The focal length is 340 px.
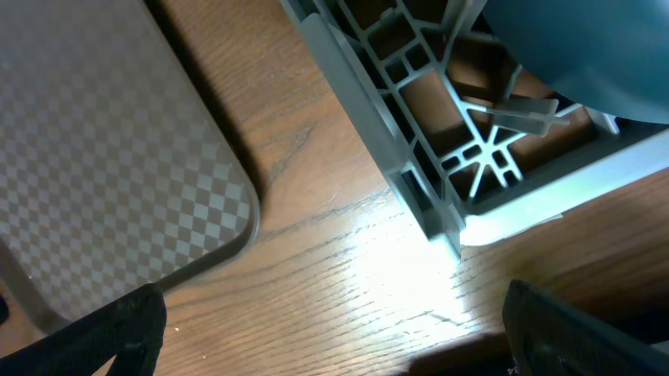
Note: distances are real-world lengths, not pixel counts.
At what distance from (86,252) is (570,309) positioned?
37.1cm

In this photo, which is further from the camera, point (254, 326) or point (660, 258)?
point (254, 326)

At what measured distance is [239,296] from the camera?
281 millimetres

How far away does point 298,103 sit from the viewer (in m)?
0.233

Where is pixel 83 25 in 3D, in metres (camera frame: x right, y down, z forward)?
(-0.193, -0.125, 0.260)

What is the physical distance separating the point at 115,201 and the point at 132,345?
252 mm

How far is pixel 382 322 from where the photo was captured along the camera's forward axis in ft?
0.834

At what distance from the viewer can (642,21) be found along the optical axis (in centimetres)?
10.7

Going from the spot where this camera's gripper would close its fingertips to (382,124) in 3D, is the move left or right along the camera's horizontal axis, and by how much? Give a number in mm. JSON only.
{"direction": "right", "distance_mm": 19}

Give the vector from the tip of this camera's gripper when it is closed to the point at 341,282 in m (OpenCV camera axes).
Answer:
(0.008, 0.037, 0.160)

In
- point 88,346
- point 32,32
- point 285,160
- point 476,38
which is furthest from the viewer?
point 32,32

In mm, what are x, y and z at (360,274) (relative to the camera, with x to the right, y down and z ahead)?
(21, 65, 250)

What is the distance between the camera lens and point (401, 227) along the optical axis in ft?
0.768

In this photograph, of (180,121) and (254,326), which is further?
(254,326)

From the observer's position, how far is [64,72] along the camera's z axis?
274mm

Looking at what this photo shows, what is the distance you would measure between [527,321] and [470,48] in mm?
161

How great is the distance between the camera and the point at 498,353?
23.8 centimetres

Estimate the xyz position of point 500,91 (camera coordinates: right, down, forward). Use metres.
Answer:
(0.097, -0.055, 0.194)

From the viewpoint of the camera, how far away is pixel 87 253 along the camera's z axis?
1.028ft

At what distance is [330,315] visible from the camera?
264mm

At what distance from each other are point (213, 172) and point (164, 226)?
0.070 metres

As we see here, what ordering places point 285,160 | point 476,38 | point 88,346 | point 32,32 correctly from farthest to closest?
point 32,32
point 285,160
point 476,38
point 88,346

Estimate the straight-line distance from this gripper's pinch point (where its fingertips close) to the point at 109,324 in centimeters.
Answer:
5.3

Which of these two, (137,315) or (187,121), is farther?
(187,121)

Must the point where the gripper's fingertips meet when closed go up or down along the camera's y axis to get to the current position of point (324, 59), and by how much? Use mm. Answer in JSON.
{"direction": "up", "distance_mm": 82}

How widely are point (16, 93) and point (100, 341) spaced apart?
0.336 m
